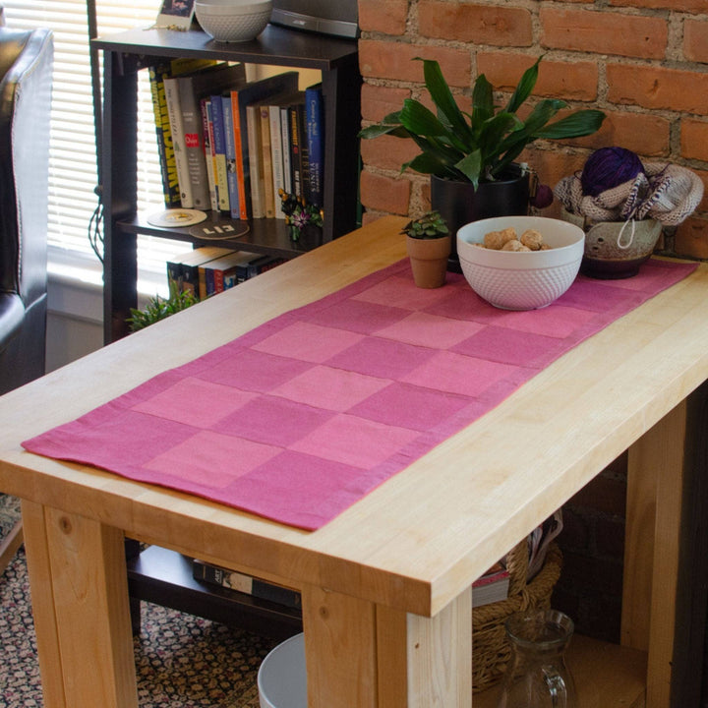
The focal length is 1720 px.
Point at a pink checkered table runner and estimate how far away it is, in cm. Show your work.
Location: (337, 392)
Endpoints: (32, 451), (691, 269)
Apparent size = sqrt((691 - 32)^2 + (451 - 269)^2) = 684 px
Actual size ≈ 75.8 cm
Depth = focal length * actual size / apparent size = 1720 * 75.8 / 684 = 190.6 cm
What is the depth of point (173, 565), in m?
2.609
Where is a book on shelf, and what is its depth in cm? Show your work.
Location: (164, 122)
Endpoints: (166, 206), (172, 59)
Apparent size = sqrt((172 - 166)^2 + (206 - 59)^2) = 147 px
Actual size ≈ 24.0 cm
Depth = focal length * actual size / apparent size = 1720 * 24.0 / 147 = 280.8 cm
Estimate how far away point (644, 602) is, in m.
2.415
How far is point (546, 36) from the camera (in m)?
2.304
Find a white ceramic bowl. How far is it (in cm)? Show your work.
Location: (521, 265)
Endpoints: (460, 265), (581, 259)
Apparent size = sqrt((581 - 460)^2 + (265 - 259)^2) = 121 px
Actual size ≈ 14.7 cm
Depth = focal length * actual size / apparent size = 1720 * 14.7 / 121 = 209.0 cm
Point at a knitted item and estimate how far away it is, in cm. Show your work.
Location: (638, 196)
Endpoints: (560, 200), (701, 192)
Apparent size = sqrt((701 - 560)^2 + (200 - 192)^2) = 141 px
Actual size ≈ 18.1 cm
Depth = focal length * actual size / apparent size = 1720 * 18.1 / 141 = 220.8 cm
